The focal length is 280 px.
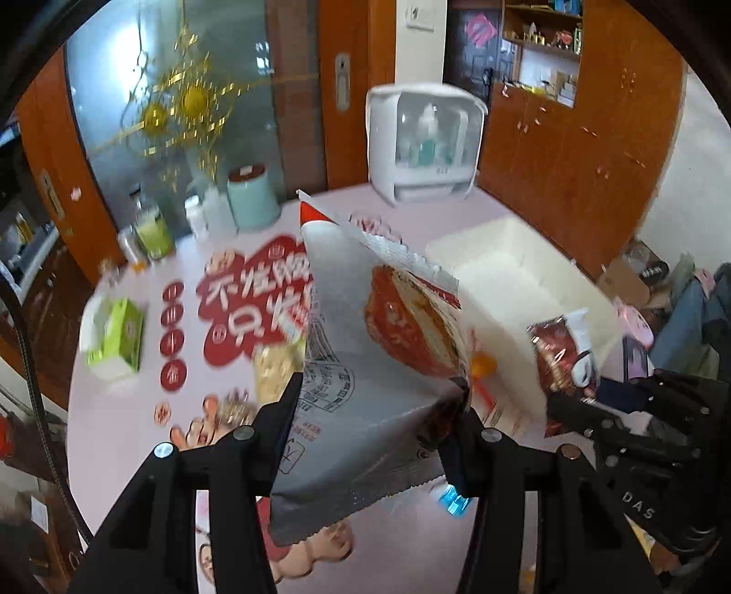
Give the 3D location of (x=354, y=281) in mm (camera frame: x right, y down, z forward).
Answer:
(-3, -10, 98)

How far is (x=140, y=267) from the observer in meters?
0.521

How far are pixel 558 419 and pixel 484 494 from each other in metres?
0.117

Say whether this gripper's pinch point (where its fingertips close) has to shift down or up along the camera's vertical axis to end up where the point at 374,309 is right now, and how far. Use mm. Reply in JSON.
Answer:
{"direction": "up", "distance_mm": 35}

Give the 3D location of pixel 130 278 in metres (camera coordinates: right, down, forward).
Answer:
(-0.579, -0.076, 0.519)

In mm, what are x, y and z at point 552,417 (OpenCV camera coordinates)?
(119, 68, 138)

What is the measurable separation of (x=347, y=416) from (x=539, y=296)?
525 millimetres

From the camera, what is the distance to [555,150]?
1343 mm

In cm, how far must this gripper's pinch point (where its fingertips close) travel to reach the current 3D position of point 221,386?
32.1

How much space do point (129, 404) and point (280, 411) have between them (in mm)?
447

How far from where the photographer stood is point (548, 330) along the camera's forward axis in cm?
14.5

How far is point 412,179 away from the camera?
58.2cm

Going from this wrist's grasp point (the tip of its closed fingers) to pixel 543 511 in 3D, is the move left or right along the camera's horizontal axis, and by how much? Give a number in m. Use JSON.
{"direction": "right", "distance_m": 0.052}

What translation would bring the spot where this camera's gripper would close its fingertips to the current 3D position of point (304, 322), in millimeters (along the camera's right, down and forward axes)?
(-88, -15, 290)

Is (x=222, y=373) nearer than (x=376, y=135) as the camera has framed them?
Yes

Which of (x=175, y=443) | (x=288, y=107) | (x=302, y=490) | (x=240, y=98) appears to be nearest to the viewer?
(x=302, y=490)

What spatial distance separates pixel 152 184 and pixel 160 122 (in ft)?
0.533

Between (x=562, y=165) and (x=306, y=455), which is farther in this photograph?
(x=562, y=165)

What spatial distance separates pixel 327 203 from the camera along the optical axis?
2.212 feet

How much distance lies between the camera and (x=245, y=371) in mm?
382

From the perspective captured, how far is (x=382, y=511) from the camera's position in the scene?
26.3 cm

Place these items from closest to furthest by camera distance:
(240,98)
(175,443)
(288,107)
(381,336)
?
1. (381,336)
2. (175,443)
3. (240,98)
4. (288,107)

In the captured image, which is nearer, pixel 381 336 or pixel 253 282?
pixel 381 336

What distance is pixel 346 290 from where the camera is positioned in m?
0.098

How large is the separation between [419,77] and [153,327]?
2.826 feet

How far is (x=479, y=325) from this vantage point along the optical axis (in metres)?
0.367

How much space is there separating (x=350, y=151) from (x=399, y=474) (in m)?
0.756
